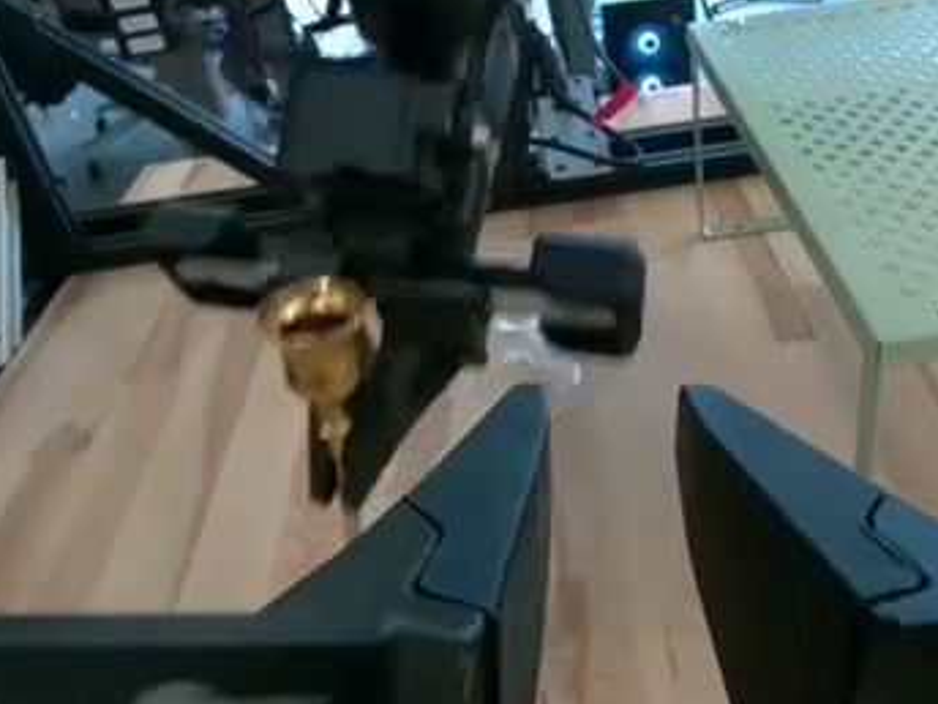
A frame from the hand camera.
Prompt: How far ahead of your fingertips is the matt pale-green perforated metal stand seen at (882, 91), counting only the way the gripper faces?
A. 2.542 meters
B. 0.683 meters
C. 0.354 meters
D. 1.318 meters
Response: C.

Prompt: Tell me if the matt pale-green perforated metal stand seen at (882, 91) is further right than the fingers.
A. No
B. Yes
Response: B.

